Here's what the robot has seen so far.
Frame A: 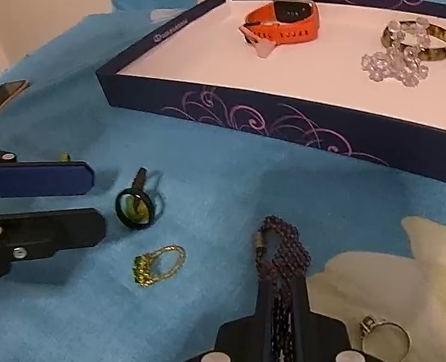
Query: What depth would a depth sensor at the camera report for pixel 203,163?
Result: 203 millimeters
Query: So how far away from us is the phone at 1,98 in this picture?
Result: 371 millimeters
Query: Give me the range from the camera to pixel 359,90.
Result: 218 millimeters
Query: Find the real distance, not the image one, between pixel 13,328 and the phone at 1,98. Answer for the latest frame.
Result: 322 millimeters
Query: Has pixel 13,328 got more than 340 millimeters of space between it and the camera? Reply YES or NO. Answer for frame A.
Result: NO
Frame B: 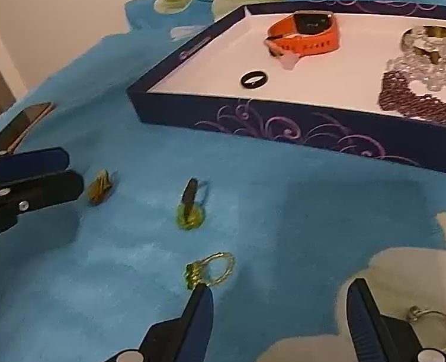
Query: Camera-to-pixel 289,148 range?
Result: 213 millimeters
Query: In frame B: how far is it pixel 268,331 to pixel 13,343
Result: 149 millimeters
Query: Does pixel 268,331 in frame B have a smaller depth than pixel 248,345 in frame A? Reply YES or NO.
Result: NO
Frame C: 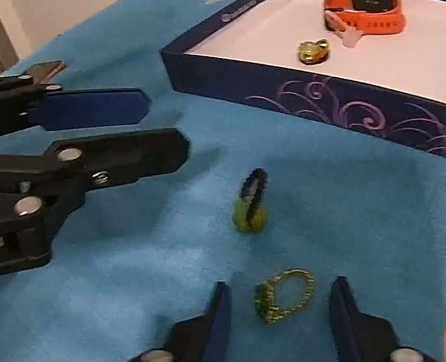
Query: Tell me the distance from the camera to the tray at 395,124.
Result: 156 millimeters
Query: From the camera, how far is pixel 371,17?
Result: 233 millimeters
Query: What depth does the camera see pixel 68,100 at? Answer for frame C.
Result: 157 millimeters
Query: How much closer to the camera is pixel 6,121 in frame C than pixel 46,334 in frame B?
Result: 23 millimeters
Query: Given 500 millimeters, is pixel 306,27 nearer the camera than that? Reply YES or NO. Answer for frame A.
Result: YES
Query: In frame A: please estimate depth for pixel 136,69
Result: 294 millimeters
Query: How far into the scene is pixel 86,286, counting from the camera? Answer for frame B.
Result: 185 millimeters
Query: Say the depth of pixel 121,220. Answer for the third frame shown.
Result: 174 millimeters
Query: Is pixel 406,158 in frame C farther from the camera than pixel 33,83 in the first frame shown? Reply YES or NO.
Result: NO
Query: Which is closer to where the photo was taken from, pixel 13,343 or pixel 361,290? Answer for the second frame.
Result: Pixel 361,290
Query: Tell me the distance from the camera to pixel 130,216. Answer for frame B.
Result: 215 millimeters
